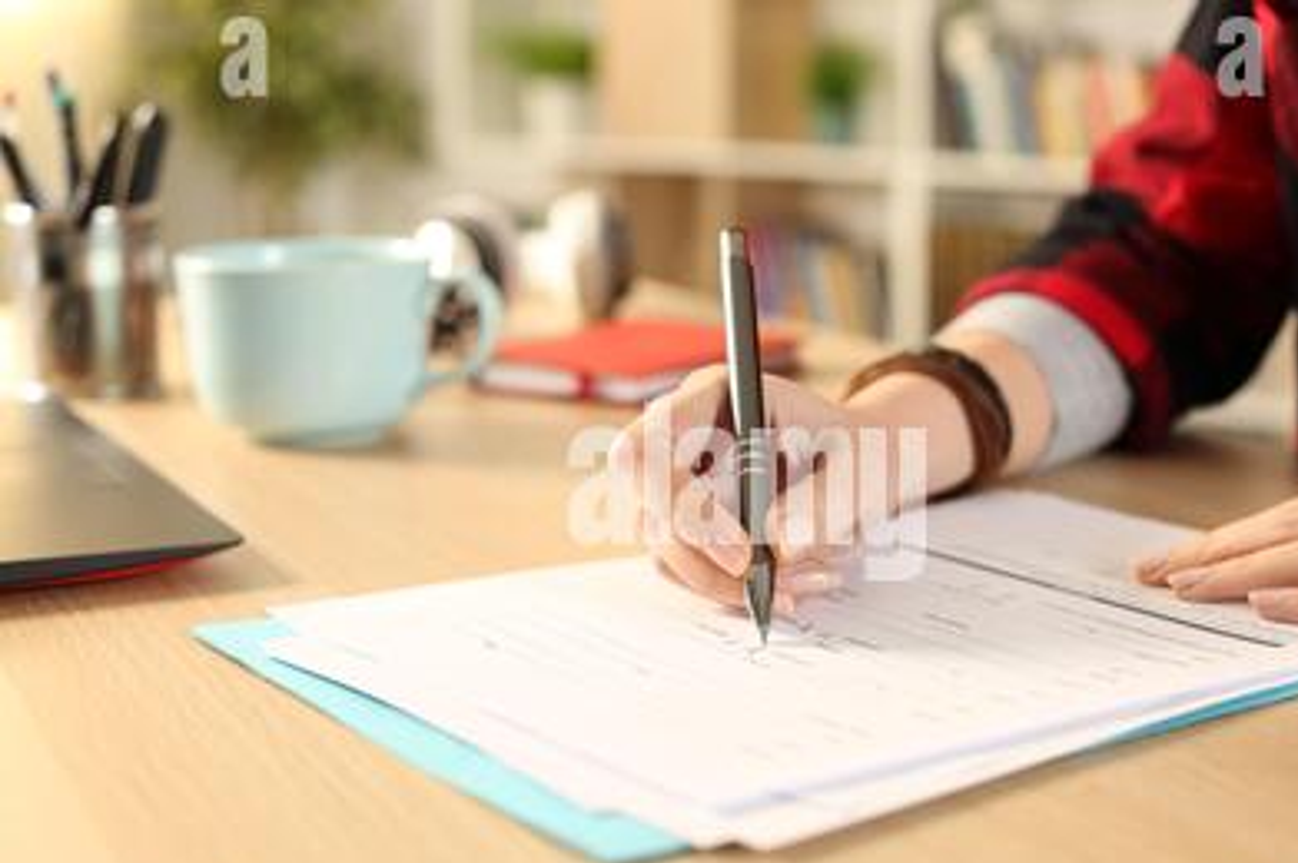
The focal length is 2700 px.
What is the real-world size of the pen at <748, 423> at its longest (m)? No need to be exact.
Approximately 0.13 metres.

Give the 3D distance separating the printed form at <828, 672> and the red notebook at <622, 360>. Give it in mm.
Approximately 471 millimetres.

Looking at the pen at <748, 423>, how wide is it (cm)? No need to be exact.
Approximately 1 centimetre.

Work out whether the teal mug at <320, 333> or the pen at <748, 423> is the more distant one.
The teal mug.

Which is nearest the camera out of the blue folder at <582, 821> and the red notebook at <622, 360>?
The blue folder.

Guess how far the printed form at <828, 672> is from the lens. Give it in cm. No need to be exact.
Approximately 78 centimetres.

